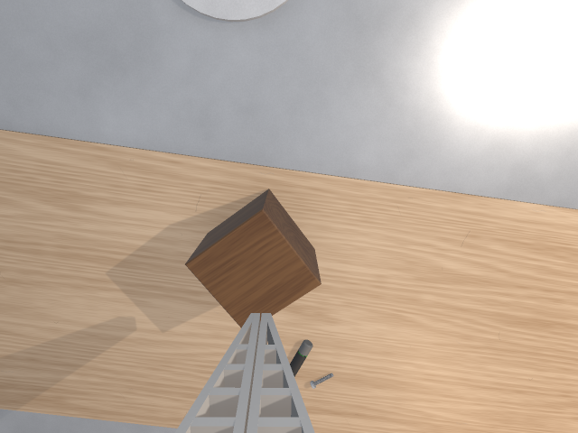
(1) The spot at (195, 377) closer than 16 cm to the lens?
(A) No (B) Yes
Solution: A
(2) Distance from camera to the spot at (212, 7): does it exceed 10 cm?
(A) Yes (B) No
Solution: A
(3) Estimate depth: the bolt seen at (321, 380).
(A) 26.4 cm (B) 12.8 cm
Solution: A
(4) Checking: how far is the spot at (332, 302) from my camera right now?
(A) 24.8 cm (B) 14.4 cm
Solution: A
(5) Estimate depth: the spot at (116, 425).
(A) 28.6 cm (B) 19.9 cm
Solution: A
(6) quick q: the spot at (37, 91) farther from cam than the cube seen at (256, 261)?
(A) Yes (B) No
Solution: A
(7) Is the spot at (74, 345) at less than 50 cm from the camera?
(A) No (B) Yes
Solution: B
